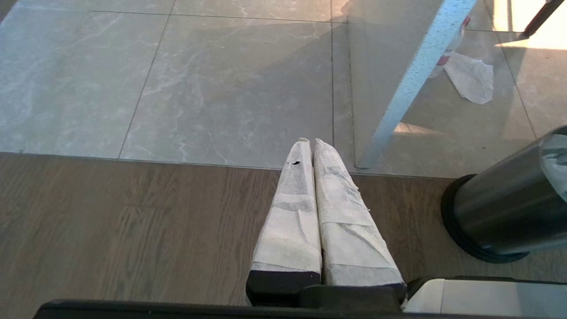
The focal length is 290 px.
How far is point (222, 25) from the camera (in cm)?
105.9
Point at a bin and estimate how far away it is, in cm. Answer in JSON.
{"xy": [502, 204], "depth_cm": 57.3}
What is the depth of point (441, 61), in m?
0.88
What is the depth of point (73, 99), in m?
0.90
